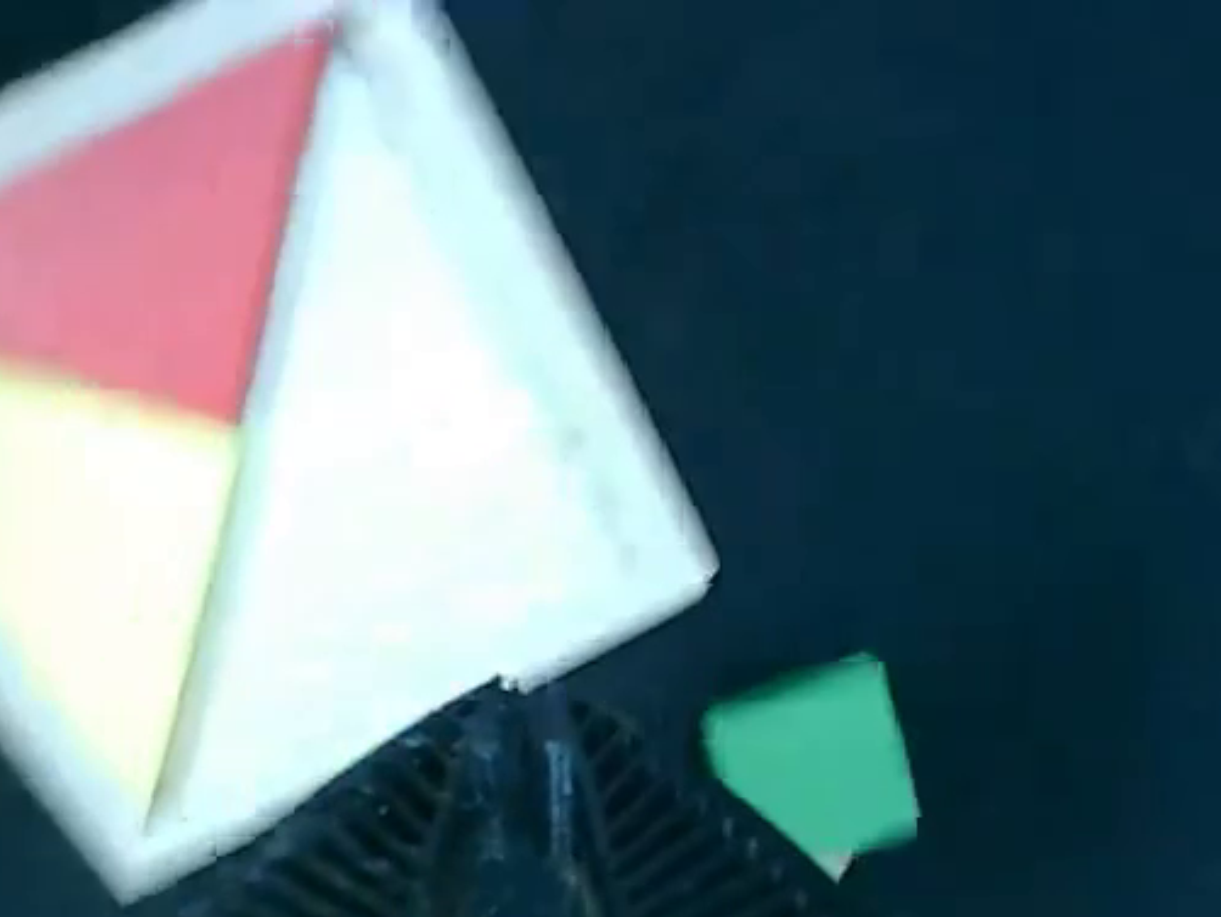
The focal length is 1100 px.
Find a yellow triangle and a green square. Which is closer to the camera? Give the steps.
Yellow triangle: pixel (35, 524), depth ~ 18.0 cm
Green square: pixel (811, 755), depth ~ 21.3 cm
Depths: 18.0 < 21.3
Answer: yellow triangle
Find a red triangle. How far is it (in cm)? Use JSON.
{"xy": [120, 232], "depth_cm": 17.2}
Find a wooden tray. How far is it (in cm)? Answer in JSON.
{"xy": [601, 475], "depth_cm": 20.2}
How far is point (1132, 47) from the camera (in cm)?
20.2
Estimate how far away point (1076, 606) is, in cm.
22.9
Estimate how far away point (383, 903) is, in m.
0.094
